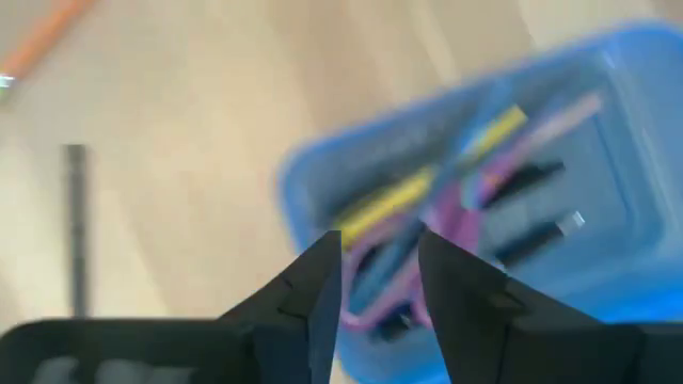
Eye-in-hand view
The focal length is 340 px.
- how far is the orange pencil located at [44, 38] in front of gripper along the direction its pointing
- Around 13.8 cm.
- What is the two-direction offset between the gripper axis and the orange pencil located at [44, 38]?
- Left 19.7 cm; up 7.0 cm.
